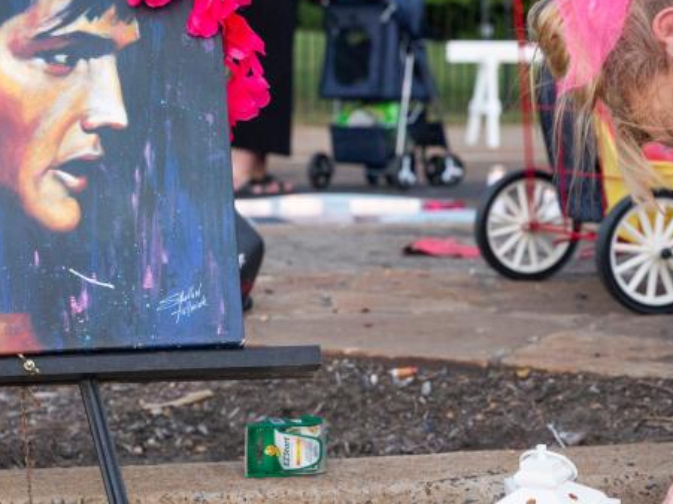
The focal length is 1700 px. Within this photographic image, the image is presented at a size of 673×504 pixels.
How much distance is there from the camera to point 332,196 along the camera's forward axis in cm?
941

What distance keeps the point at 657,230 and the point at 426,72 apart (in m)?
5.01

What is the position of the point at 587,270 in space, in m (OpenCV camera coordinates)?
(0.94, 0.07, 6.47)

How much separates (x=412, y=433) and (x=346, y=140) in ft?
21.2

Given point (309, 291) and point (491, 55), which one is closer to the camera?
point (309, 291)

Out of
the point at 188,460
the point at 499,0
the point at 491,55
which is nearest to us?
the point at 188,460

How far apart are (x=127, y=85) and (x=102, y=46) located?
79 millimetres

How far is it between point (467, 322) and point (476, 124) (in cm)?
1029

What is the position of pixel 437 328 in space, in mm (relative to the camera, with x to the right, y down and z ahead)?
(294, 223, 4970)

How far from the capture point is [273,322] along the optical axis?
504cm

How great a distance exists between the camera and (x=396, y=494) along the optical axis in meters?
3.16

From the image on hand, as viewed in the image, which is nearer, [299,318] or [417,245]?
[299,318]

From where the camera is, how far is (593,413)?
405 cm

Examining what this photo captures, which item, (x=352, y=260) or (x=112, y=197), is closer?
(x=112, y=197)

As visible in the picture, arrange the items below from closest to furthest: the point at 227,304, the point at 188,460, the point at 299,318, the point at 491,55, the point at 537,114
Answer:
the point at 227,304 → the point at 188,460 → the point at 299,318 → the point at 537,114 → the point at 491,55

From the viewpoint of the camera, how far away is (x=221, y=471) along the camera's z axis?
3267mm

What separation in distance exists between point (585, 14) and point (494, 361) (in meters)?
1.96

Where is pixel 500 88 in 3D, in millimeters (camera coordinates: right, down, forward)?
(1760, -1757, 18539)

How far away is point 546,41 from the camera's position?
2.68 metres

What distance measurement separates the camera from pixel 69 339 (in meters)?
2.76

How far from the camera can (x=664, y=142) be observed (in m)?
2.67

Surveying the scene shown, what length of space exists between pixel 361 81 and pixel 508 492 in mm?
7318

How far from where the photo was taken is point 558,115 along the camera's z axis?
265 cm
